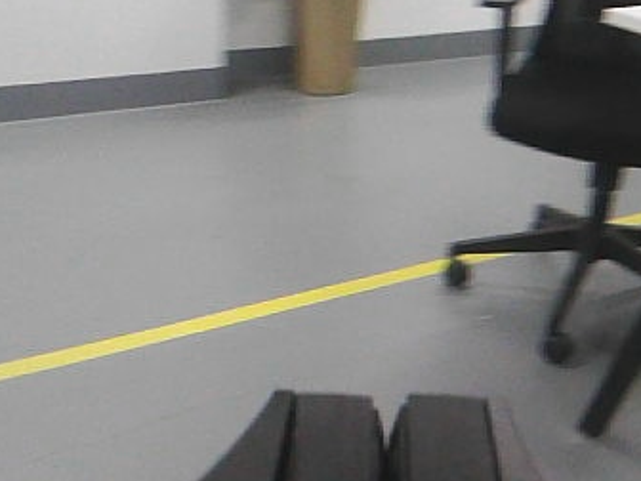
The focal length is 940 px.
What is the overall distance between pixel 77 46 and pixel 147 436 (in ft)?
6.712

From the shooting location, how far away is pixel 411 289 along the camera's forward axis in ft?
6.667

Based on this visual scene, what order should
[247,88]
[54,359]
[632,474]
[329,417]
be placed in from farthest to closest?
[247,88] > [54,359] > [632,474] > [329,417]

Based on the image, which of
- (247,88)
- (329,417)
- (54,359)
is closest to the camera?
(329,417)

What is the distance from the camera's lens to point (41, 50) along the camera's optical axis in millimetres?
3248

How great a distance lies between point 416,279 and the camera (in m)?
2.075

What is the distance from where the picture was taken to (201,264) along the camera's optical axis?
7.298 ft

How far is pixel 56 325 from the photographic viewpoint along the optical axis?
77.72 inches

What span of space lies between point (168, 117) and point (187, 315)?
1579mm

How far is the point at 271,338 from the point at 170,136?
5.055ft

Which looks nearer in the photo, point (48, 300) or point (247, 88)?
point (48, 300)

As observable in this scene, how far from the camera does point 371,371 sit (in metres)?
1.747

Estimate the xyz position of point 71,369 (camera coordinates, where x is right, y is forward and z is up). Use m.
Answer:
(-0.467, 1.801, -0.243)

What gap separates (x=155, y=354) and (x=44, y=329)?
27.1 cm

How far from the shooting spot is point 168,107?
11.482 feet

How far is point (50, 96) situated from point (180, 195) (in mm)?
894

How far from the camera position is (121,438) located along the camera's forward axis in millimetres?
1597

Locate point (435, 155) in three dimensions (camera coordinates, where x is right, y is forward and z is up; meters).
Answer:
(0.366, 2.982, 0.270)

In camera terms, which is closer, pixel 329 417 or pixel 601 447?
pixel 329 417

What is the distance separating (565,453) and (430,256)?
742 millimetres

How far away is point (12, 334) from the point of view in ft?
6.153

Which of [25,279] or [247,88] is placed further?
[247,88]

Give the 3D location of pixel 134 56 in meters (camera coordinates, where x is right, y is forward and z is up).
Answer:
(-0.670, 3.469, 0.665)
